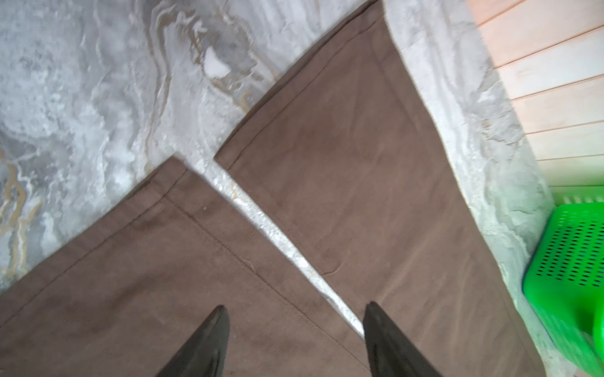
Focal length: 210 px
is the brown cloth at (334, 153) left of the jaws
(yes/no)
No
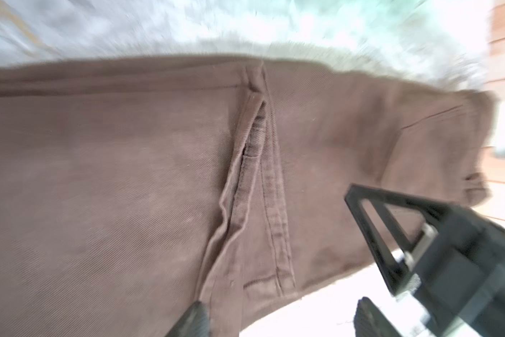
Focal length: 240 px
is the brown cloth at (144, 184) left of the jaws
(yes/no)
Yes
